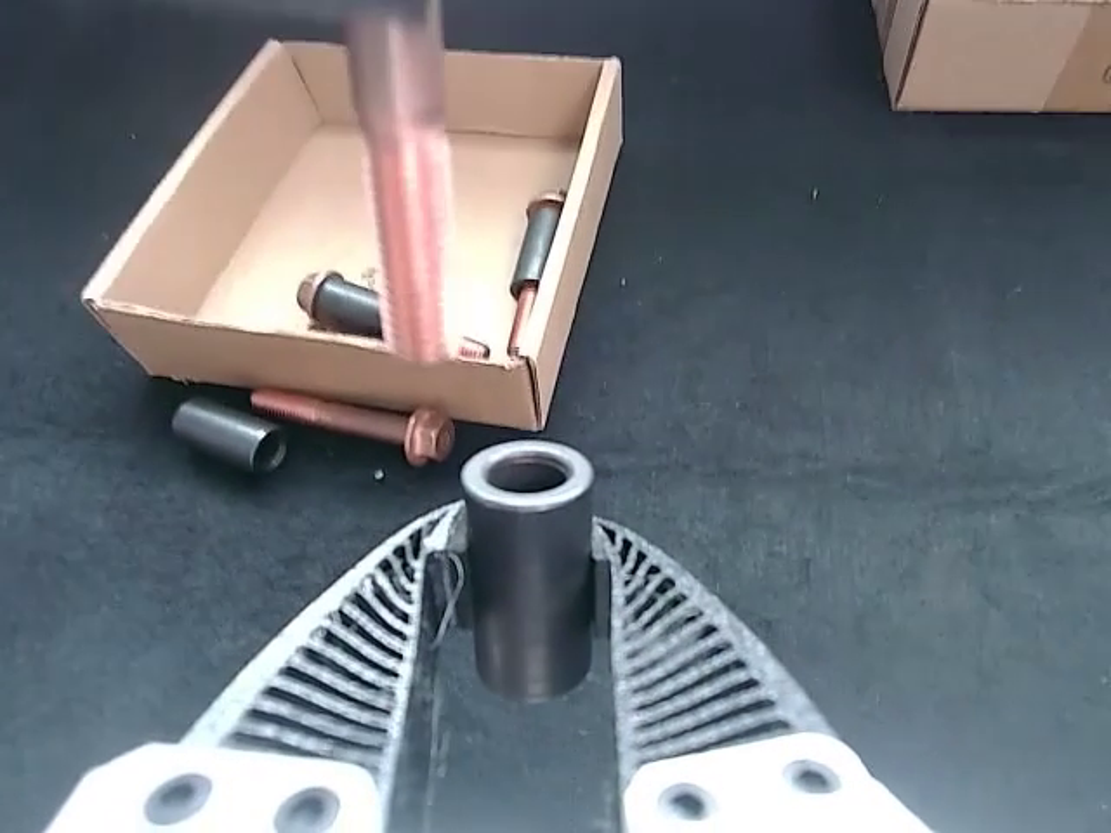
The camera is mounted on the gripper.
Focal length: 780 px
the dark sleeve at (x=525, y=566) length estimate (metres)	0.042
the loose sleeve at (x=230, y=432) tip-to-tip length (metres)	0.038
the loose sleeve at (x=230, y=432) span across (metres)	0.017
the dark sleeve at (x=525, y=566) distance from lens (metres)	0.116
